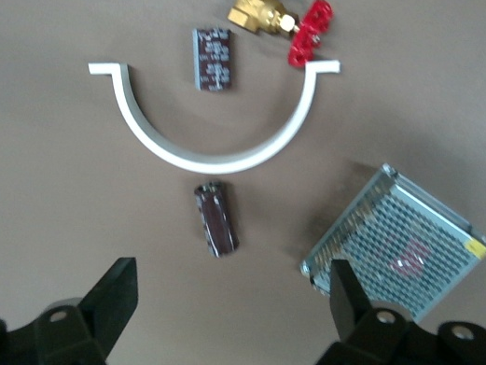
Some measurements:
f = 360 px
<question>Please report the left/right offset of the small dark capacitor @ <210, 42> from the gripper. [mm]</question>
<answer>The TCP must translate sideways to align with the small dark capacitor @ <210, 42>, by 24 mm to the left.</answer>
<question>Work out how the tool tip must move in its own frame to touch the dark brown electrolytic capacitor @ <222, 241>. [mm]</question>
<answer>Measured from the fingertips in the gripper's own frame, the dark brown electrolytic capacitor @ <222, 241> lies 19 mm to the left, 37 mm down and 154 mm forward.</answer>
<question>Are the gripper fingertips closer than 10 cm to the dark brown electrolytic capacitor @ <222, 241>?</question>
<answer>No</answer>
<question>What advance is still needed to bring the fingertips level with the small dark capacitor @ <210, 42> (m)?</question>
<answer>Depth-wise, along the approach, the small dark capacitor @ <210, 42> lies in front of the fingers by 0.120 m.</answer>
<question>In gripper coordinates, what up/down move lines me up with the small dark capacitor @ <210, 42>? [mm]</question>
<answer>The TCP, moving up or down in the gripper's frame to center on the small dark capacitor @ <210, 42>, needs to go 130 mm up.</answer>
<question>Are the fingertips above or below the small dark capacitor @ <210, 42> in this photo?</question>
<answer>The fingertips appear below the small dark capacitor @ <210, 42> in the photo.</answer>
